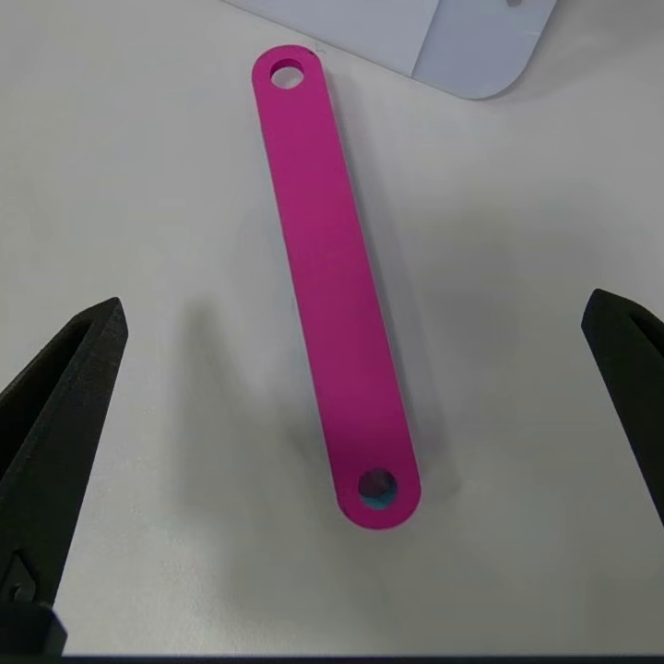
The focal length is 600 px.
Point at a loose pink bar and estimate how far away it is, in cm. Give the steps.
Location: (333, 287)
Edges: (286, 45), (386, 528)
Apparent size = √((386 - 286)² + (528 - 45)²) = 493 px
Physical size ≈ 13.0 cm
Depth = focal length · physical size / apparent size = 600 · 13.0 / 493 = 15.8 cm
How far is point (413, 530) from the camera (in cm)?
14.8
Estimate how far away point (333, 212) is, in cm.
15.5
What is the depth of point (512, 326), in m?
0.158
